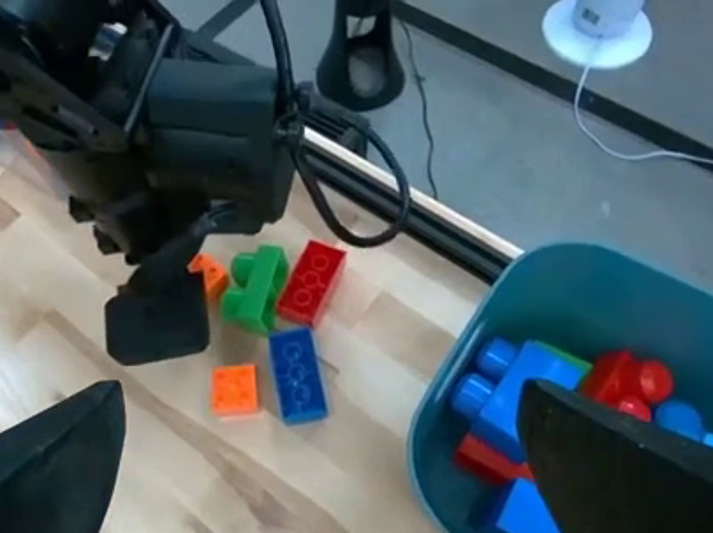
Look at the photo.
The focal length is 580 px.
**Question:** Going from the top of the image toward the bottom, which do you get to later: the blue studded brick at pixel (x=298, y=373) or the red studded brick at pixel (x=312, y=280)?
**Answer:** The blue studded brick.

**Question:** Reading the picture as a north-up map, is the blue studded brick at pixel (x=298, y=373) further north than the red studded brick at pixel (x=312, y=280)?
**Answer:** No.

